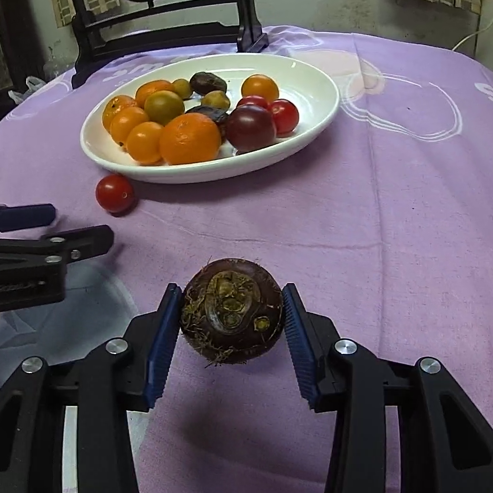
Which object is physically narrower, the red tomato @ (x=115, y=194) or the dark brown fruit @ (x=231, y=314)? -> the red tomato
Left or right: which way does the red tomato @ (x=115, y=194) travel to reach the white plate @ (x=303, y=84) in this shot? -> right
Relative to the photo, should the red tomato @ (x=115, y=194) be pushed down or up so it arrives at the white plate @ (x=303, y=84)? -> up
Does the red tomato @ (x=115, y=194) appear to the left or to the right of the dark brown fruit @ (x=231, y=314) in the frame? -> left
